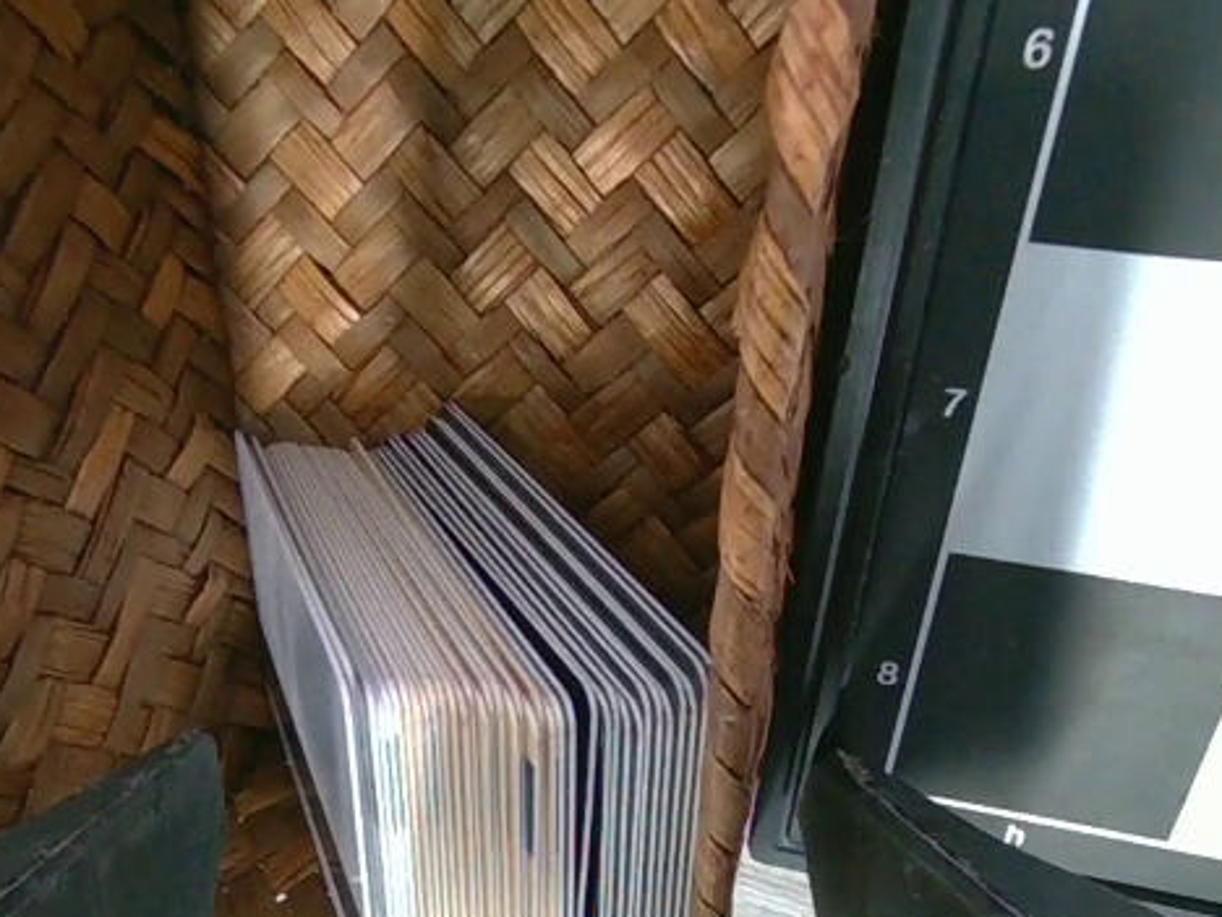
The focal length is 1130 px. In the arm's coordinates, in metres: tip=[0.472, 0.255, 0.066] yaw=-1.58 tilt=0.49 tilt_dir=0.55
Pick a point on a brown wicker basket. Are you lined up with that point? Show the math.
Brown wicker basket: pixel (131, 231)
Spot straight below the gripper: (510, 754)
Offset right in the image: about -0.064 m
Offset up in the image: about 0.060 m
Image right, in the arm's axes = (cos(yaw), sin(yaw)) = (cos(-1.58), sin(-1.58)) = (-0.009, -1.000)
Image up, in the arm's axes = (-sin(yaw), cos(yaw)) = (1.000, -0.009)
Move = offset right * image right + offset up * image up = -0.064 * (-0.009, -1.000) + 0.060 * (1.000, -0.009) = (0.061, 0.063) m
New position = tip + move = (0.472, 0.255) + (0.061, 0.063) = (0.533, 0.318) m
Length of the move = sqrt(0.061^2 + 0.063^2) = 0.088 m
Lined up (within 0.02 m)? 0.088 >= 0.02, so no
